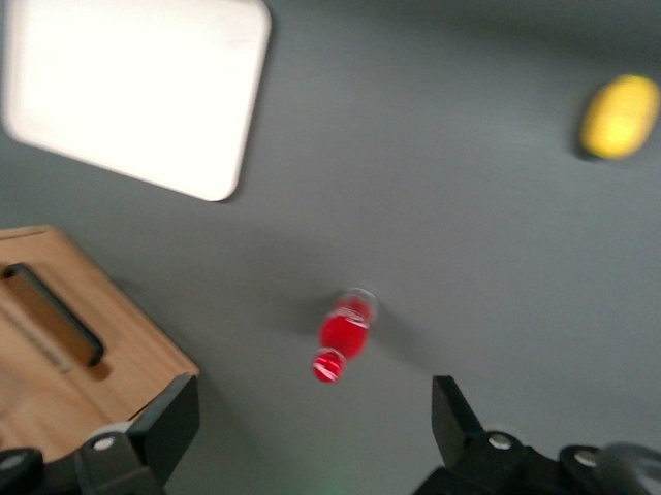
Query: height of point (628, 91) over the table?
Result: ~4.2 centimeters.
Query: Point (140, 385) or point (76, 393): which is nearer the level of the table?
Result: Point (140, 385).
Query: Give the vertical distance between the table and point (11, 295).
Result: ~13.8 centimeters.
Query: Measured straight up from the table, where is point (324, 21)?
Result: ~0.0 centimeters.
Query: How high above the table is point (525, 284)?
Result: ~0.0 centimeters.
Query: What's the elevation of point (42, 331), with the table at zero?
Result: ~14.5 centimeters.
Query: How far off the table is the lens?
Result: ~53.5 centimeters.
